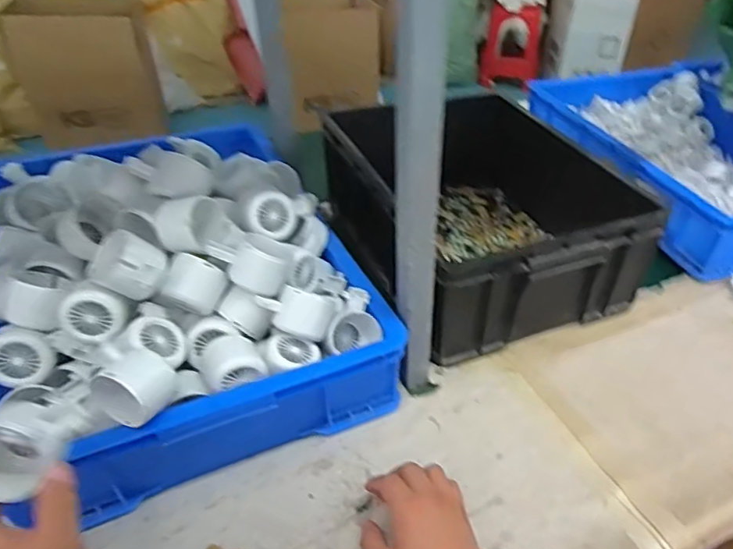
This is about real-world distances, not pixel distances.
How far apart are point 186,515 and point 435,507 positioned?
0.850ft

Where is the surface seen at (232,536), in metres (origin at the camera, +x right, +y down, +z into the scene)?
(-0.133, 0.263, 0.552)

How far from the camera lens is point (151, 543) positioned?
0.552m

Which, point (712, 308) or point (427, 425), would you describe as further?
point (712, 308)

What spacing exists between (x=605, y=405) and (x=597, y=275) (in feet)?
0.603

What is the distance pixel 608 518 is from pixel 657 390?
0.681 feet

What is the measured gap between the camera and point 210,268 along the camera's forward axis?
2.007ft

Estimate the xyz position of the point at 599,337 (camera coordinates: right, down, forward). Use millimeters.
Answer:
(336, 91, 766)

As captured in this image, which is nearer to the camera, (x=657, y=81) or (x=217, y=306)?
(x=217, y=306)

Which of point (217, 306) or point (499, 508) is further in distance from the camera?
point (217, 306)

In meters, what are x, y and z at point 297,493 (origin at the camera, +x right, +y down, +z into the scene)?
(-0.072, 0.235, 0.586)

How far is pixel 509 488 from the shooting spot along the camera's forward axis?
22.84 inches

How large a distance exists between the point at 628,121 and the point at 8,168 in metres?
1.177

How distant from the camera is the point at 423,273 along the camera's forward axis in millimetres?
594

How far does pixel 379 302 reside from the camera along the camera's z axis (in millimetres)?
652

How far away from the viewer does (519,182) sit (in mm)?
1083

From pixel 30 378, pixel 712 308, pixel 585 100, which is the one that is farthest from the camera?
pixel 585 100

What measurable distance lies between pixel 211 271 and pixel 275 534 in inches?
10.92

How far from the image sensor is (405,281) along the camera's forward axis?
0.595m

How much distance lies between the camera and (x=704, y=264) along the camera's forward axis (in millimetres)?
872

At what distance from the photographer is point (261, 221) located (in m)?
0.673

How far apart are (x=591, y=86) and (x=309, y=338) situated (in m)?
1.076

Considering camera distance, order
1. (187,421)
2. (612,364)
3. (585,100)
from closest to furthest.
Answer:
(187,421), (612,364), (585,100)
